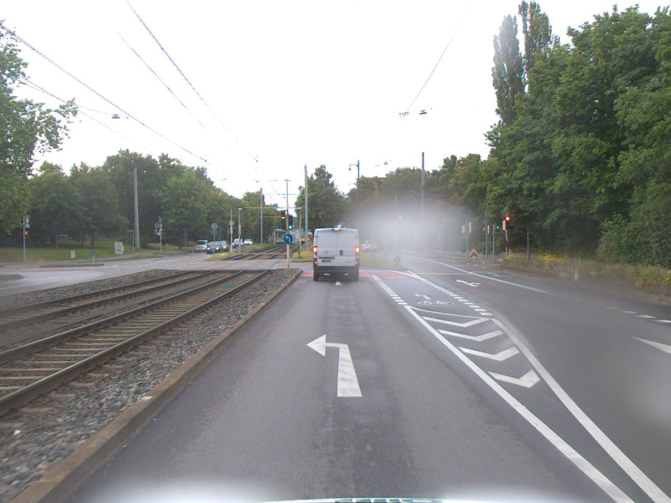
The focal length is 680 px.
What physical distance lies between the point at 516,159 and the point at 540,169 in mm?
2747

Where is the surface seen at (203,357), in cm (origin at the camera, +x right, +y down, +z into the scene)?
(-168, 129, 866)

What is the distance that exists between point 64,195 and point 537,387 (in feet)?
249

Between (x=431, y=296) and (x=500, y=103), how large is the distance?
166 ft

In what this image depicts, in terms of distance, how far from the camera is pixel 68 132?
4180 cm

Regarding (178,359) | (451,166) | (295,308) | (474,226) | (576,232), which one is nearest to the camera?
(178,359)

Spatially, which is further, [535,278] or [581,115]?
[581,115]

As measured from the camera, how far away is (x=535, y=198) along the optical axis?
37018 mm

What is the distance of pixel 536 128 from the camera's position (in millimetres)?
37290

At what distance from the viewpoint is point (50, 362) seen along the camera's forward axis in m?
10.4

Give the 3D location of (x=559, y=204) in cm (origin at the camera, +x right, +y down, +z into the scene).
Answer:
(1201, -240, 3597)

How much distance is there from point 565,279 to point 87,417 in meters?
25.3

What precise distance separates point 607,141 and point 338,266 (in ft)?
51.6

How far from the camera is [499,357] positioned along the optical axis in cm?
955

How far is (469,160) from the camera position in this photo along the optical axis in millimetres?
69834

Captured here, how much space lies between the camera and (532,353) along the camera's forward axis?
32.4 ft

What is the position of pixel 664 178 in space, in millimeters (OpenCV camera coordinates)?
(13056, -2755, 26474)

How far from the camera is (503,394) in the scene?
7.36m

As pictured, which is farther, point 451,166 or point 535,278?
point 451,166

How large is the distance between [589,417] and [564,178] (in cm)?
3005

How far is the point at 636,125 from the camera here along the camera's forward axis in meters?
25.4

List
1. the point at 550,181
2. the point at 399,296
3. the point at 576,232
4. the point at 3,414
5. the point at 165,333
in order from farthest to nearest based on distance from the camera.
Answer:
the point at 576,232 > the point at 550,181 > the point at 399,296 > the point at 165,333 > the point at 3,414

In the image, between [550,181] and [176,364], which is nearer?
[176,364]
